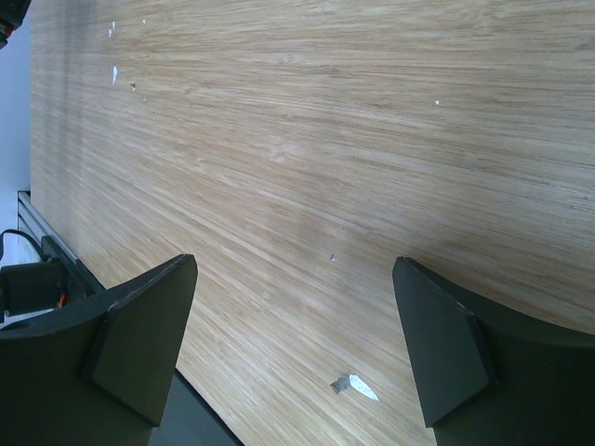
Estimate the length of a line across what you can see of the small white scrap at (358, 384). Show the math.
Real size: about 1.5 cm
Edge pixels: (349, 375), (372, 399)
Size in pixels = sqrt((372 - 349)^2 + (399 - 375)^2) = 33 px
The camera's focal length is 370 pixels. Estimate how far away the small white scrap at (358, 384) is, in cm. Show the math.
Distance from the camera = focal length * real size / size in pixels = 370 * 1.5 / 33 = 16.8 cm
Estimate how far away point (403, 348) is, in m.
0.154
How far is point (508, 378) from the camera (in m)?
0.069
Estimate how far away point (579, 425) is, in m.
0.056
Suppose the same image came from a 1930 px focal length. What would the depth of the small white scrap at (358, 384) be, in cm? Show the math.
Distance from the camera = focal length * real size / size in pixels = 1930 * 1.5 / 33 = 87.7 cm
